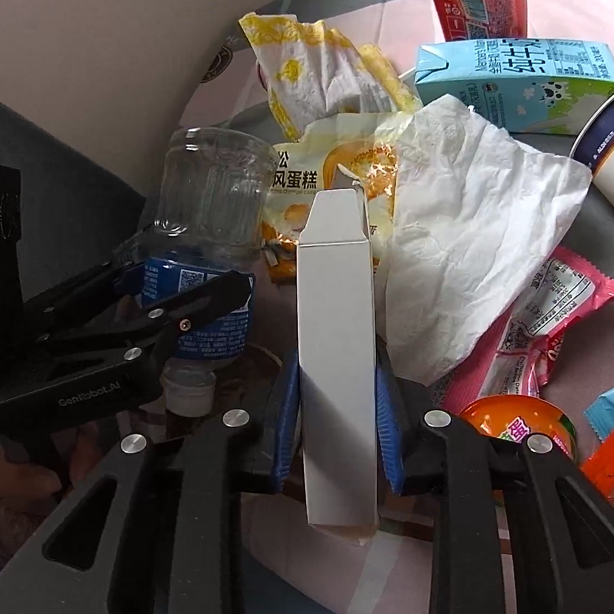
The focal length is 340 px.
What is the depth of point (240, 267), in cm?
16.5
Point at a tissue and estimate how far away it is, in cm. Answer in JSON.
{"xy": [484, 207], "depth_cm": 14.2}
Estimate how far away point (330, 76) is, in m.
0.18
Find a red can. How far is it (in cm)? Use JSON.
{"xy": [487, 8], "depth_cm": 13.3}
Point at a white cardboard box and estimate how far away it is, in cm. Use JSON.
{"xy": [334, 260], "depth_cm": 11.1}
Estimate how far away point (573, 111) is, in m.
0.14
